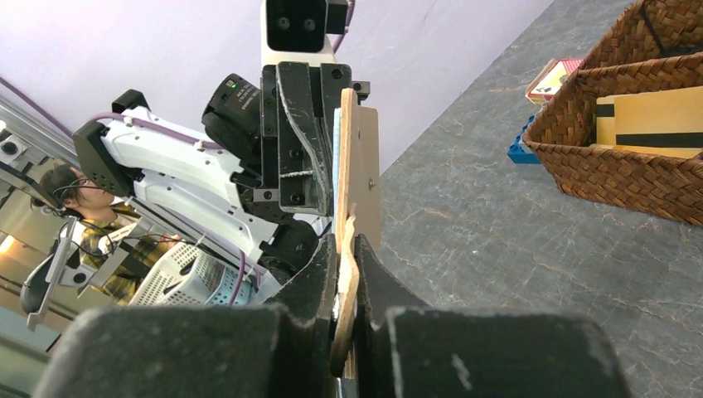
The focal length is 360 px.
In the real scene, point (676, 348) and point (36, 292) are separated by 827 mm, point to point.
In the real scene, point (107, 164) and point (366, 44) are separated by 519 mm, point to point.
In the real scene, point (416, 227) and point (434, 143) are separated by 203 mm, point to point.
The z-distance from the camera to point (416, 227) is 535 mm.
Point (107, 164) is at a depth of 430 mm.
Comparing point (676, 348) and point (434, 143), the more distant object is point (434, 143).
When point (603, 276) and point (36, 292) are compared by camera distance, the farther is point (36, 292).
The depth of point (366, 44) is 725 mm.
